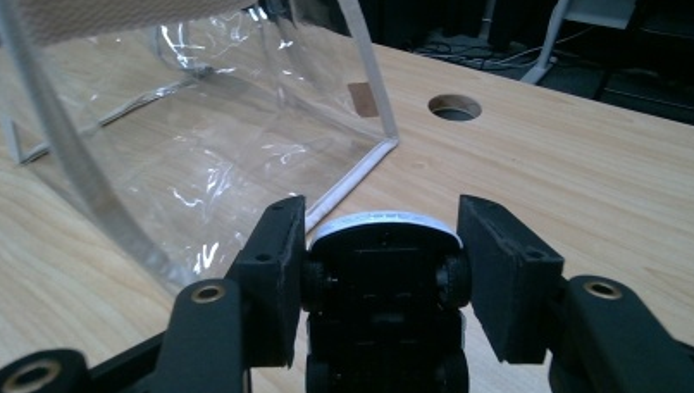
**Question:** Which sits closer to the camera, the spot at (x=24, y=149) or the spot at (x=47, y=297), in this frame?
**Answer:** the spot at (x=47, y=297)

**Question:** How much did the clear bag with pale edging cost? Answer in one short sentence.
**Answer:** I can't tell its price from the photo.

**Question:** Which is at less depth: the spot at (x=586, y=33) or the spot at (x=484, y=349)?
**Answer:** the spot at (x=484, y=349)

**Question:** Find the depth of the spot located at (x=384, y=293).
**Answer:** 3.6 inches

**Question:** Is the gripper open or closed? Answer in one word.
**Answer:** Open

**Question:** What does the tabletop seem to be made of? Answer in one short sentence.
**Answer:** It seems to be made of light-coloured wood or a wood-look laminate.

